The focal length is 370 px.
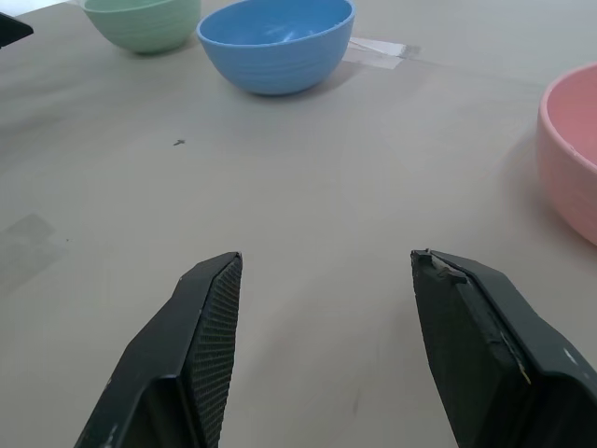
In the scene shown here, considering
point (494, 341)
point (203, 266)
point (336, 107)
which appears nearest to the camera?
point (494, 341)

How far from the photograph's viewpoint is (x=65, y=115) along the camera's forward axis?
13.27 inches

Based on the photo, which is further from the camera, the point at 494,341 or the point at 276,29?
the point at 276,29

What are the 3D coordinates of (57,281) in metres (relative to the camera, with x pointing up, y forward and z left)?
(-0.032, 0.202, 0.131)

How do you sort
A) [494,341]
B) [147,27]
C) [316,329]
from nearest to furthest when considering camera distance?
[494,341] < [316,329] < [147,27]

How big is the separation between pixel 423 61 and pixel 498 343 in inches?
13.25

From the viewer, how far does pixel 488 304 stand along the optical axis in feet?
0.221

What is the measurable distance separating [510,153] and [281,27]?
0.784 feet

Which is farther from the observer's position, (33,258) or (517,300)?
(33,258)

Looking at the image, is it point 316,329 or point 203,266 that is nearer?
point 203,266

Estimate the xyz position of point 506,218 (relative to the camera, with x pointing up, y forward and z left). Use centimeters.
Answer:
(0.3, 19.8, -11.5)

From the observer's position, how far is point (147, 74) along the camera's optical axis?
15.10 inches

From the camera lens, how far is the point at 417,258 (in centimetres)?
9.4

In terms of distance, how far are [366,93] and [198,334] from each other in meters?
0.285

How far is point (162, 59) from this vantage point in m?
0.407

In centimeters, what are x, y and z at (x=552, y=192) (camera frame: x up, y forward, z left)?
(1.5, 17.0, -12.1)

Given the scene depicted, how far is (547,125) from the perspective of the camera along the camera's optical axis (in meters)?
0.156

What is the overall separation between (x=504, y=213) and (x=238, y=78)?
20.8cm

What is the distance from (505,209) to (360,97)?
15.2cm

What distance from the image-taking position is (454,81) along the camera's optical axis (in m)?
0.306

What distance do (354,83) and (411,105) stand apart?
0.059 m

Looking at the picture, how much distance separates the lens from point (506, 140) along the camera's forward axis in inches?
9.70

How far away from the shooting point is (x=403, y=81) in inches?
12.35
